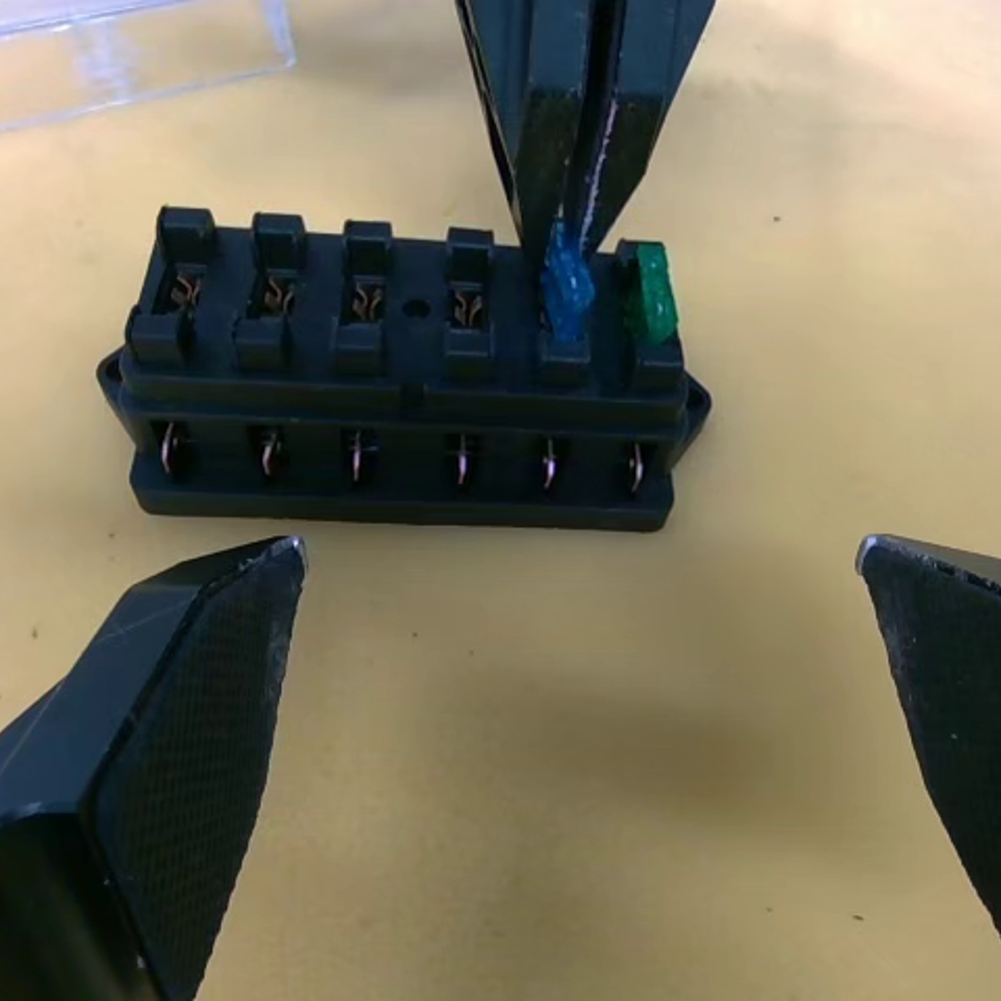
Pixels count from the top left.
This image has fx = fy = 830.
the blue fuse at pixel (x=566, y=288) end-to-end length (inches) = 0.8
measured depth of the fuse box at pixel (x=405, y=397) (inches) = 5.0
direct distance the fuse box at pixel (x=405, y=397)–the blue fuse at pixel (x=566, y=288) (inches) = 1.2
